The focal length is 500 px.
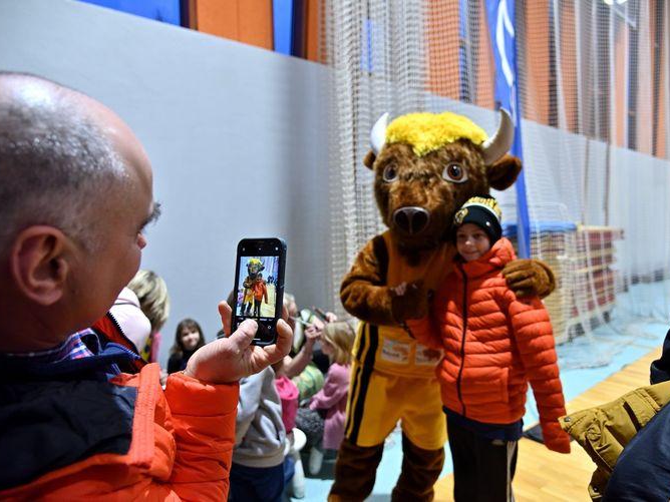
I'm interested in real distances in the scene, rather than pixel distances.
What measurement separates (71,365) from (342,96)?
2.15 m

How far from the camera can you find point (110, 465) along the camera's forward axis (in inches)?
17.4

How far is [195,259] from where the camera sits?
2.21m

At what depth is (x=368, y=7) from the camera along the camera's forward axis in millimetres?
2395

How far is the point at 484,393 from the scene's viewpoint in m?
1.33

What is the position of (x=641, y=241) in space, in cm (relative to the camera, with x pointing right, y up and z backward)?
(265, 8, -430)

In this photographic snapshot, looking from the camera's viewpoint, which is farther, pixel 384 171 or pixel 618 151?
pixel 618 151

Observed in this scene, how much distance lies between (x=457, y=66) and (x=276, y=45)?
956 mm

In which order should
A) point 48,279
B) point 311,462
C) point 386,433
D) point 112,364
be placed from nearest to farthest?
point 48,279
point 112,364
point 386,433
point 311,462

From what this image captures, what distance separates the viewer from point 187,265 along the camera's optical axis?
7.19ft

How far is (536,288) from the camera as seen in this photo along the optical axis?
1331 mm

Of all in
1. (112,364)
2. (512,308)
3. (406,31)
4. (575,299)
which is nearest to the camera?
(112,364)

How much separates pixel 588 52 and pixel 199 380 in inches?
140

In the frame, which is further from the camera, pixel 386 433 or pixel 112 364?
pixel 386 433

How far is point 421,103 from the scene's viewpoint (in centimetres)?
251

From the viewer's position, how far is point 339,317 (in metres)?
2.45

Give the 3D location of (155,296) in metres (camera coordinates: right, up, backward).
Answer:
(-0.63, -0.16, -1.75)

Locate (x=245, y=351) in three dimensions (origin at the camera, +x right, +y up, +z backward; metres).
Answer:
(-0.12, -0.13, -0.64)

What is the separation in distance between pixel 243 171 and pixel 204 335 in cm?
78

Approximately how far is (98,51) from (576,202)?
2.92 m

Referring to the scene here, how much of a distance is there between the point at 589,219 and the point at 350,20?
7.75 feet

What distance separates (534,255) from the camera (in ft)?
9.28
